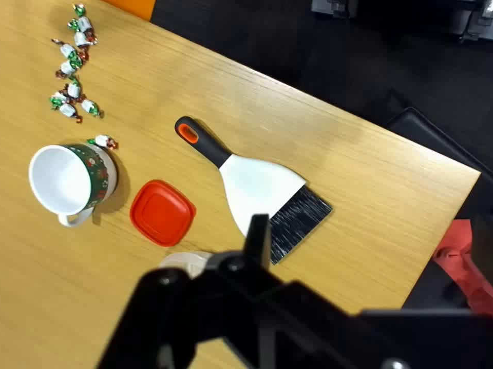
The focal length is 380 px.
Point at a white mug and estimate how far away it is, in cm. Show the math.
Position in the image: (63, 179)
Opposite edges: (42, 205), (100, 147)
Apparent size = sqrt((100 - 42)**2 + (205 - 147)**2) = 82 px
True size ~ 13.8 cm
Depth = focal length * true size / apparent size = 380 * 13.8 / 82 = 64.0 cm
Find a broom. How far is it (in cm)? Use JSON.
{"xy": [253, 185], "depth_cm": 64.9}
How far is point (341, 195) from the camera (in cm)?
62.8
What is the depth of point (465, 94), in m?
1.300
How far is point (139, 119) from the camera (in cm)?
66.9
